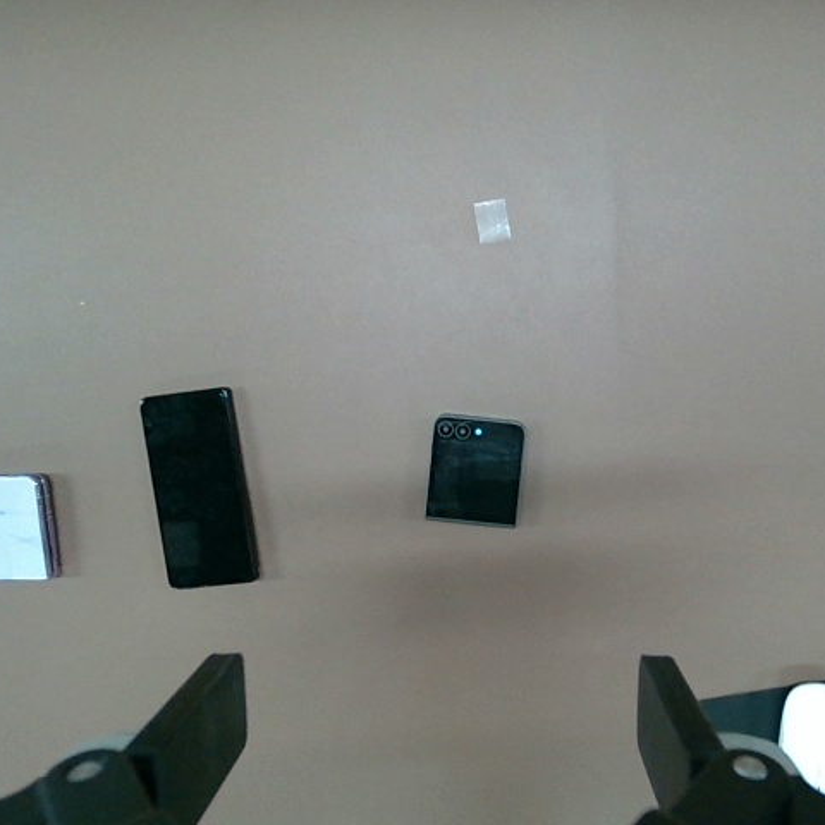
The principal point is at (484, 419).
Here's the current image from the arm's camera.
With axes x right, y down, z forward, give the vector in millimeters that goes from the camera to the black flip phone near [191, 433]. -233, 11, 528
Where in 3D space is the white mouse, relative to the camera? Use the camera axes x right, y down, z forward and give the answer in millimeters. 267, 256, 531
